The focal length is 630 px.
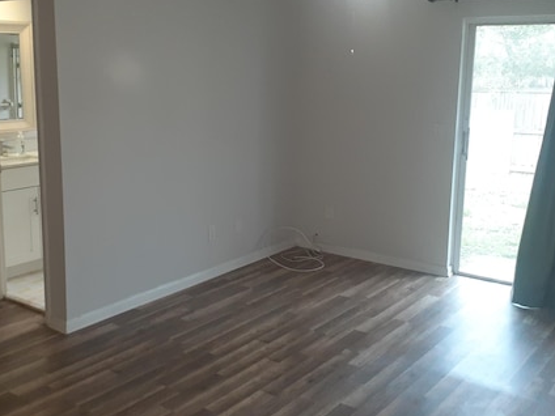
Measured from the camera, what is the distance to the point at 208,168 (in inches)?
196

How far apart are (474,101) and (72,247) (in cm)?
326

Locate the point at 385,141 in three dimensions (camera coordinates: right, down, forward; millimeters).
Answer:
(912, -563, 5426)

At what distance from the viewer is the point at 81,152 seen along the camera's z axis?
3.91 meters

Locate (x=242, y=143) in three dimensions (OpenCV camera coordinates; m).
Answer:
(-0.29, -0.55, 5.32)

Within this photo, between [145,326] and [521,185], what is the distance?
304 cm

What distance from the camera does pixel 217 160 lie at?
5.06 meters

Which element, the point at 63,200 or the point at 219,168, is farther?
the point at 219,168

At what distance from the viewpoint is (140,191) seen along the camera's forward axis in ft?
14.4

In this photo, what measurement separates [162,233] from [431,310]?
2003mm

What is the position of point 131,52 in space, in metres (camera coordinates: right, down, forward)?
(-0.97, -1.03, 4.13)

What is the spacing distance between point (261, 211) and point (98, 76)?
2.17 m

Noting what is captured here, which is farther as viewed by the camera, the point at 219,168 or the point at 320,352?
the point at 219,168

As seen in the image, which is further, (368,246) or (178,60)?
(368,246)

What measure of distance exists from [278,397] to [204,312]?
1233mm

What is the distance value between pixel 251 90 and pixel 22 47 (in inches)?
77.9

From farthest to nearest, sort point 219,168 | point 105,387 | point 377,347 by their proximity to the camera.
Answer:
1. point 219,168
2. point 377,347
3. point 105,387

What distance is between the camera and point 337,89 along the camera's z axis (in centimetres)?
560

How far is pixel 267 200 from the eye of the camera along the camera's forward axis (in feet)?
18.8

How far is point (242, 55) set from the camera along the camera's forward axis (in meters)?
5.16

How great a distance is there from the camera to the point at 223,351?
3.87 metres

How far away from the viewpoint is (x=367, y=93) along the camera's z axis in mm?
5439

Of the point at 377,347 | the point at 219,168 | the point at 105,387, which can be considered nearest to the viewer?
the point at 105,387
